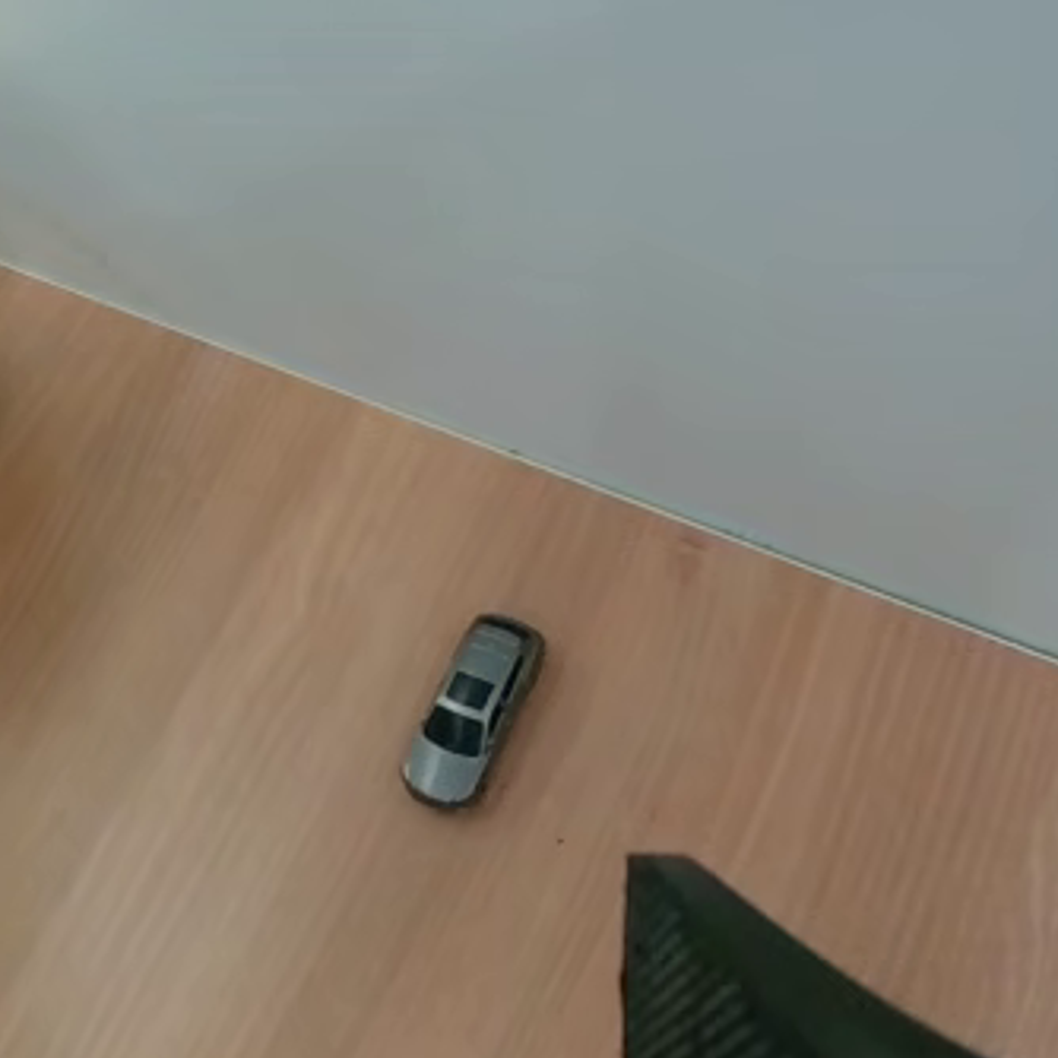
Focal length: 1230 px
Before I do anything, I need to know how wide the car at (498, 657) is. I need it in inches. 1 in
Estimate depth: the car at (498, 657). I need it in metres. 0.40 m
